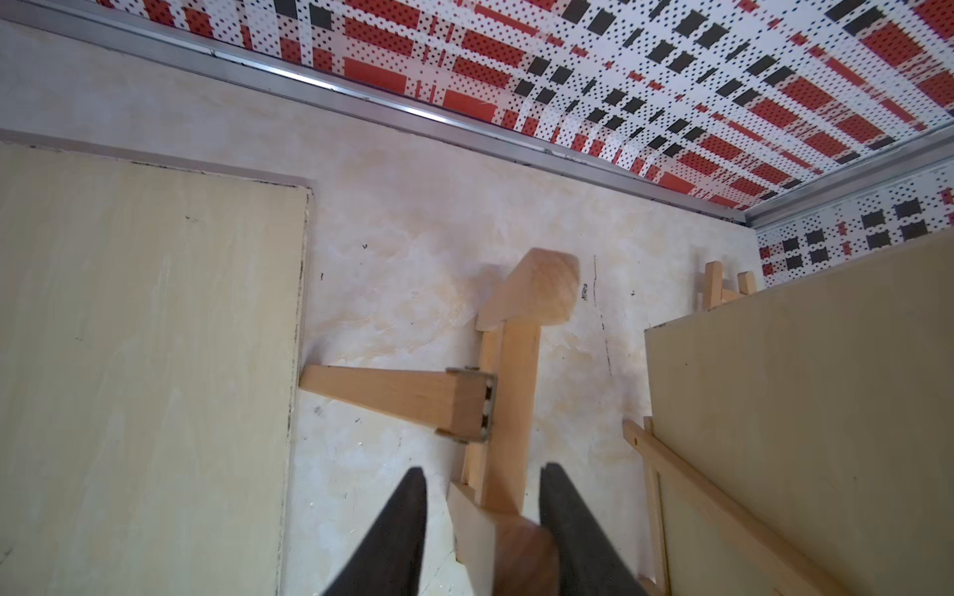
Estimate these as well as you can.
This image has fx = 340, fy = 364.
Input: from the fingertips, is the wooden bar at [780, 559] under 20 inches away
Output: yes
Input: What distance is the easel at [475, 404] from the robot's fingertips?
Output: I estimate 1.0 inches.
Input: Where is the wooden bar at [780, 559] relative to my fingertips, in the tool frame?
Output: Move the gripper 6.1 inches right, 4.2 inches down and 1.4 inches forward.
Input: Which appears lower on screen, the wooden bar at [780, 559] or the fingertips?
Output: In the picture, the wooden bar at [780, 559] appears lower than the fingertips.
